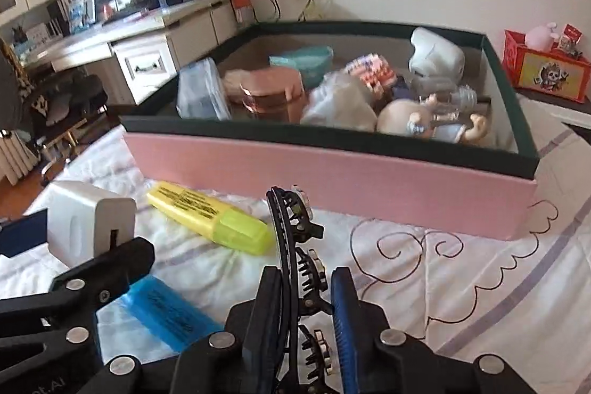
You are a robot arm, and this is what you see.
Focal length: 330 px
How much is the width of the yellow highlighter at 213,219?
roughly 2.4 centimetres
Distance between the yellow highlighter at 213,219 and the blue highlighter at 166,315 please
roughly 6.6 centimetres
